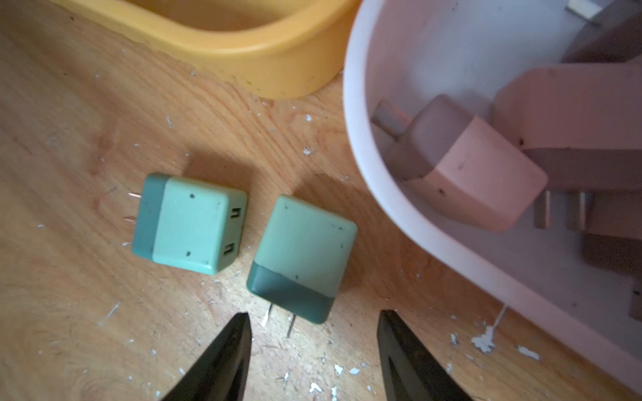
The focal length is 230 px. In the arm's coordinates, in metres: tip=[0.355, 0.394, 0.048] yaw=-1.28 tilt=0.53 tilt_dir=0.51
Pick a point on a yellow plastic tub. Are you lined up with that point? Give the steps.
Yellow plastic tub: pixel (273, 45)
Spot straight below the gripper: (316, 318)
Offset right in the image ≈ -0.008 m
Offset up in the image ≈ 0.088 m
Image right, in the arm's axes = (cos(yaw), sin(yaw)) = (cos(-1.28), sin(-1.28)) = (0.287, -0.958)
Image up, in the arm's axes = (-sin(yaw), cos(yaw)) = (0.958, 0.287)
Move = offset right × image right + offset up × image up = -0.008 × (0.287, -0.958) + 0.088 × (0.958, 0.287) = (0.082, 0.033) m
Target = tip + move = (0.355, 0.394) + (0.082, 0.033) = (0.437, 0.427) m
Length of the move = √(0.082² + 0.033²) = 0.088 m
Lined up (within 0.02 m)? 0.088 ≥ 0.02, so no
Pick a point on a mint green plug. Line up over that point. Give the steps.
Mint green plug: pixel (190, 218)
Spot straight below the gripper: (316, 318)
Offset right in the image ≈ -0.061 m
Offset up in the image ≈ 0.040 m
Image right, in the arm's axes = (cos(yaw), sin(yaw)) = (cos(-1.28), sin(-1.28)) = (0.287, -0.958)
Image up, in the arm's axes = (-sin(yaw), cos(yaw)) = (0.958, 0.287)
Move = offset right × image right + offset up × image up = -0.061 × (0.287, -0.958) + 0.040 × (0.958, 0.287) = (0.021, 0.070) m
Target = tip + move = (0.355, 0.394) + (0.021, 0.070) = (0.376, 0.464) m
Length of the move = √(0.021² + 0.070²) = 0.073 m
Lined up before the move (within 0.02 m)? 0.073 ≥ 0.02, so no
